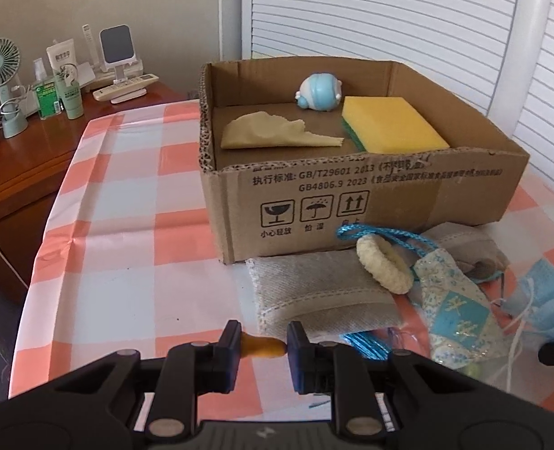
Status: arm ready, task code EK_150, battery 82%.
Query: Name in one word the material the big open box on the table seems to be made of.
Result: Cardboard
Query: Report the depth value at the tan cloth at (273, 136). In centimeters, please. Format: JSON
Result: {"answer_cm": 28.8}
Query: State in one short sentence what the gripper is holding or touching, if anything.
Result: The gripper has a small orange-yellow object between its fingers.
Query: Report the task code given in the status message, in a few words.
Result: Task code EK_150
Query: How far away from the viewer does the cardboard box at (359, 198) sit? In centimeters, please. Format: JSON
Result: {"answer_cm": 20.0}
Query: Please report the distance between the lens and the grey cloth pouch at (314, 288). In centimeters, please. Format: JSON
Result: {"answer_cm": 19.1}
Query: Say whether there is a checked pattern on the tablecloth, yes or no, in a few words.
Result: Yes, it is checked.
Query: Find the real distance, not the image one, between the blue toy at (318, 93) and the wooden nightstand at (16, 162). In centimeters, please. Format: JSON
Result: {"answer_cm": 47.8}
